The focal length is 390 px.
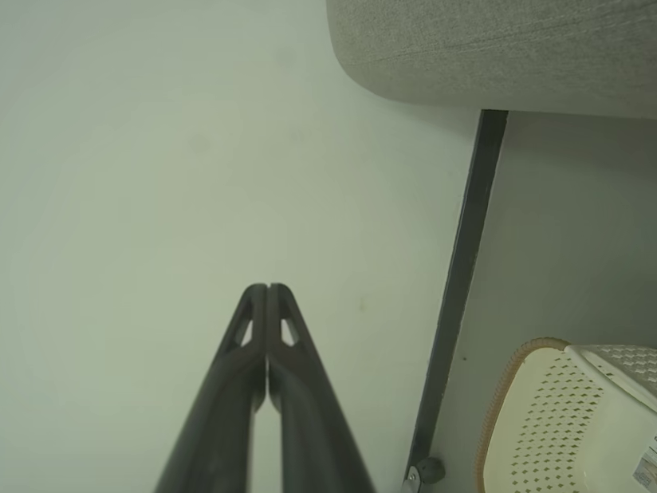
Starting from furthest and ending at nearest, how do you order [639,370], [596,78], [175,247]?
[175,247], [639,370], [596,78]

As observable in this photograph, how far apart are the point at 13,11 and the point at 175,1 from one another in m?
0.195

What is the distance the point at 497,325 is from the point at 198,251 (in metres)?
0.542

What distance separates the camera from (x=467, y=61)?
0.267 metres

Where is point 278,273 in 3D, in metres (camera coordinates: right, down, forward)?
(-0.088, 0.046, 0.685)

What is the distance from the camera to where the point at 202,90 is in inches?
21.65

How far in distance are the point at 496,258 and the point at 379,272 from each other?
0.664 ft

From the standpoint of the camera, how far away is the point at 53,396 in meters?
0.631

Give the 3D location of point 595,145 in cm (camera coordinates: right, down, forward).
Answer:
(34.0, -12.8, 54.5)

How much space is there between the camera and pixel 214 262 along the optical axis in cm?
64.5

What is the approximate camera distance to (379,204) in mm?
691

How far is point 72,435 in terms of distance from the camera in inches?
26.49

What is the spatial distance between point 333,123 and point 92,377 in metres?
0.605

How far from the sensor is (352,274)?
0.726 m

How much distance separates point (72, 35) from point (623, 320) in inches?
30.49

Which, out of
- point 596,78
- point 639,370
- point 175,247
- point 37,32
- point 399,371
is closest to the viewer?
point 596,78

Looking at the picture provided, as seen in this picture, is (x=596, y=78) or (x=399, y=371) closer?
(x=596, y=78)

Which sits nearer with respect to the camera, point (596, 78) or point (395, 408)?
point (596, 78)

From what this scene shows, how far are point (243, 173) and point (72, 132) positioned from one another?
0.241 metres

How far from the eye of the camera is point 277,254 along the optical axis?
0.674 meters

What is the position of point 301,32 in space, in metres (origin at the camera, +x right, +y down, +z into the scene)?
(-0.038, -0.292, 0.561)

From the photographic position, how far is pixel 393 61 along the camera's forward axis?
358 mm

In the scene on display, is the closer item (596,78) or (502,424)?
(596,78)
